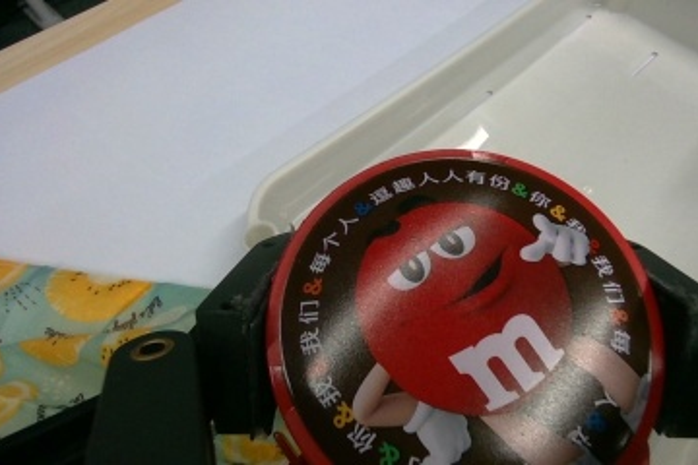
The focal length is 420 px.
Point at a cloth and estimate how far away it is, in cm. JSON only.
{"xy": [72, 314], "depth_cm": 18.8}
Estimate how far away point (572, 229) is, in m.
0.078
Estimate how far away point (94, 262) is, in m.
0.214
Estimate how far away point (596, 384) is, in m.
0.068
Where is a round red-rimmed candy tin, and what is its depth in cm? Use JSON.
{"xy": [466, 349], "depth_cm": 6.9}
